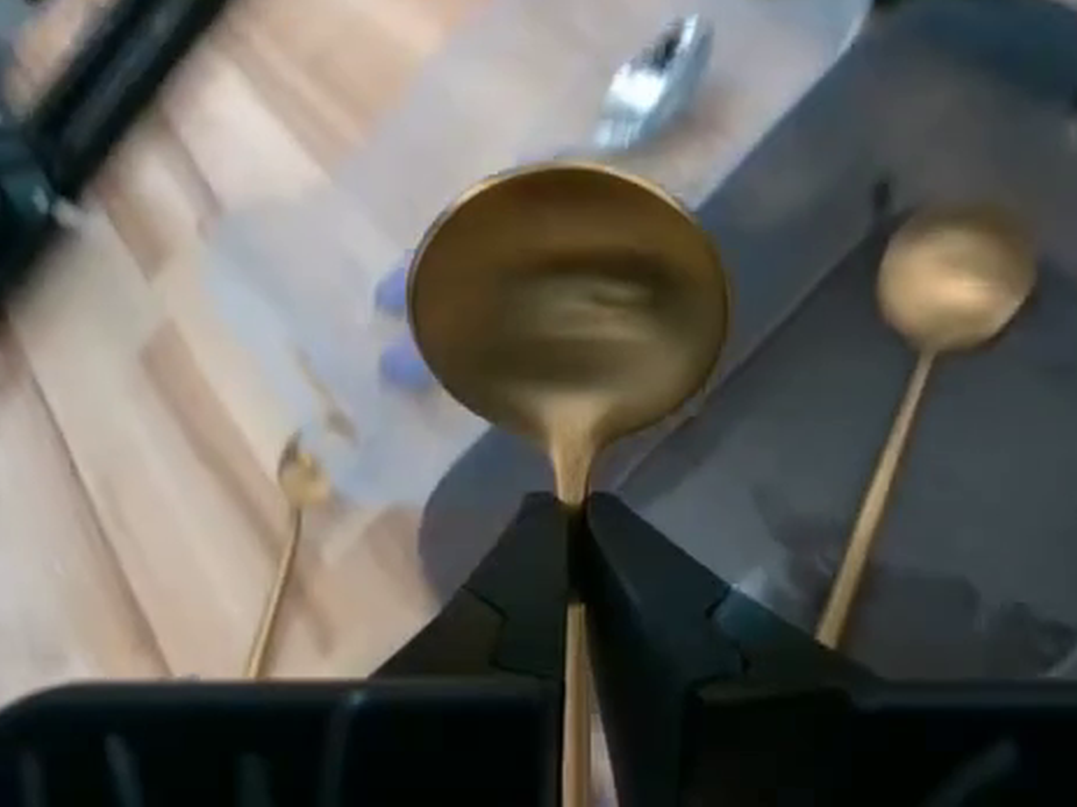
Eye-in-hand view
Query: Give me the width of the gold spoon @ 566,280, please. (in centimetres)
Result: 4
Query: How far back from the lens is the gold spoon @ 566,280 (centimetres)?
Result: 10
